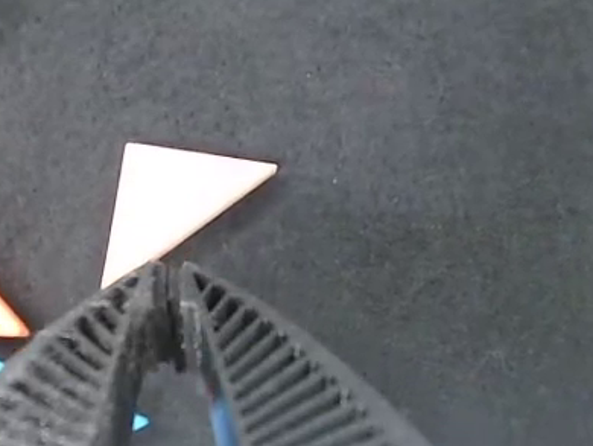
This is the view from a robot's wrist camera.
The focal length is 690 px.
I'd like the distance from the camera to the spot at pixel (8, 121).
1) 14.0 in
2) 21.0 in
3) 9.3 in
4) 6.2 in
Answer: 4) 6.2 in
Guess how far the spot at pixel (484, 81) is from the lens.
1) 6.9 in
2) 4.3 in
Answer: 1) 6.9 in
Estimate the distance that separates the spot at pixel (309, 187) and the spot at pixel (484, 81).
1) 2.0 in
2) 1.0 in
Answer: 1) 2.0 in
